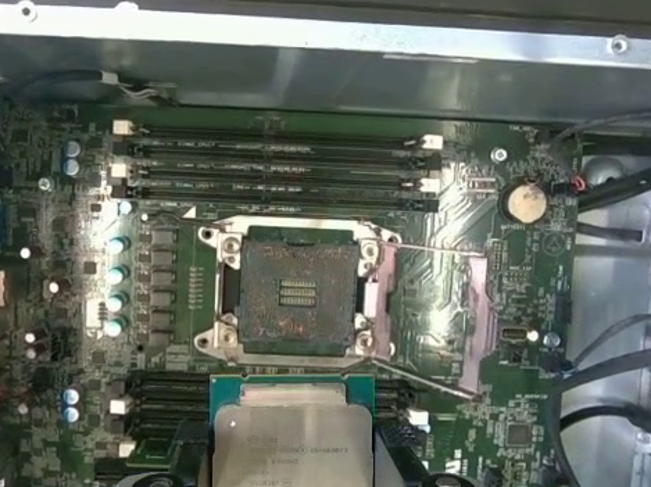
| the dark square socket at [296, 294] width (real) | 5.9 centimetres. |
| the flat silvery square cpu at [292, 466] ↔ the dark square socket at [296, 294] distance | 14.0 centimetres. |
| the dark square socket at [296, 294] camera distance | 28.1 centimetres. |
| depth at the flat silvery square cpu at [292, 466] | 14.4 centimetres. |
